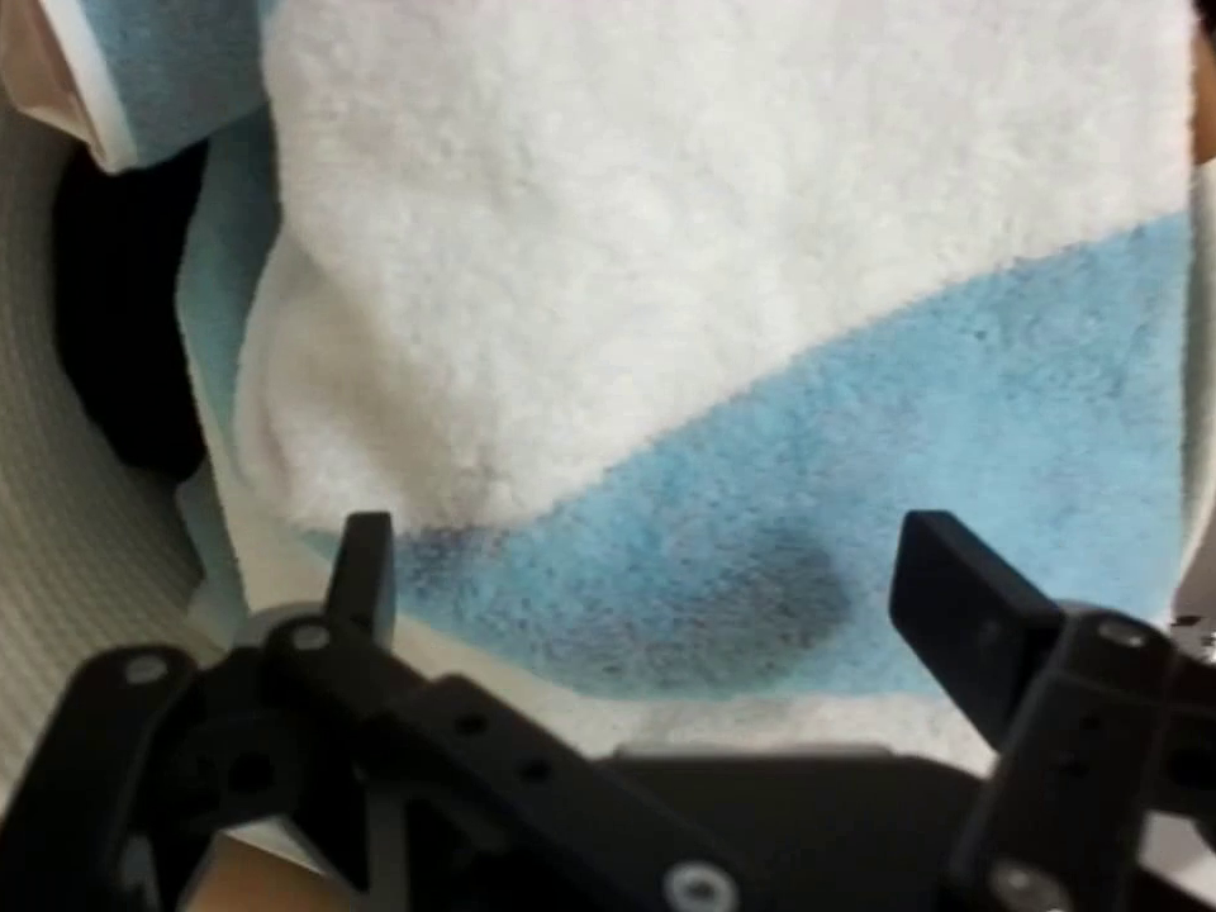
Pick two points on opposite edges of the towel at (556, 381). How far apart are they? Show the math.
Physical size ≈ 25.2 cm
Edges: (193, 381), (1184, 381)
Size in the image = 1184 − 193 = 991 px
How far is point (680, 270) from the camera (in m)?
0.17
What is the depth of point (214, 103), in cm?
22.8
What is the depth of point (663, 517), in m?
0.17
